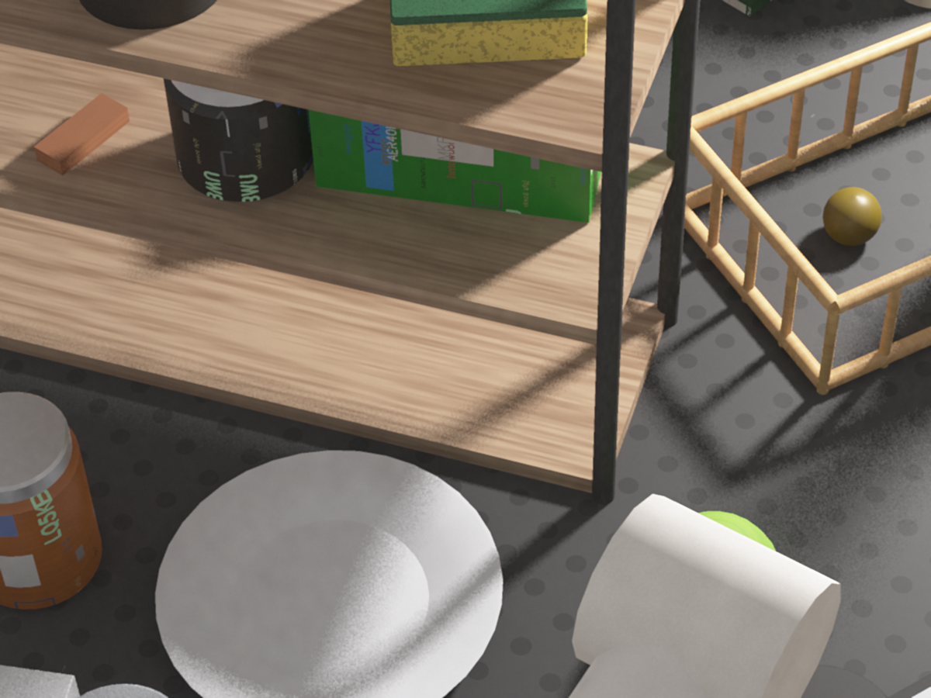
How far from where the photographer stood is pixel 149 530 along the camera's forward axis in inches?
57.46

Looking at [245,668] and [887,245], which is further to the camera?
[887,245]

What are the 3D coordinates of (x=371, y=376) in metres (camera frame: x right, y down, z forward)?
(-0.061, 0.018, 1.520)

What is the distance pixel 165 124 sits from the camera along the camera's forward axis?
4.834 ft

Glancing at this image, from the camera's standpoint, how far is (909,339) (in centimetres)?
153.1

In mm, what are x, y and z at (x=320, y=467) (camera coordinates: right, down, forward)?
(-91, 74, 1470)

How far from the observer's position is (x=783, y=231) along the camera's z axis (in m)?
1.614

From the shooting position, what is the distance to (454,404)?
150.3cm

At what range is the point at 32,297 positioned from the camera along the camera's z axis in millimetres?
1572

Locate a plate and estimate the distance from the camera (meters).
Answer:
[329, 582], 1.425 meters

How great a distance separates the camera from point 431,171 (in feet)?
4.602

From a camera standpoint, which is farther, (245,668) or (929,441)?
(929,441)

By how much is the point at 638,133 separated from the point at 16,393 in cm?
52.5

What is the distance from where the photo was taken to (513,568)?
1.434 meters

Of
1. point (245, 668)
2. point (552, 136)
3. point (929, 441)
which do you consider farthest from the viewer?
point (929, 441)

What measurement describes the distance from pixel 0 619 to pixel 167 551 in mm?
108

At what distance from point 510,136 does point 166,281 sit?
398mm

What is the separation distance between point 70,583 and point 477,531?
0.248 metres
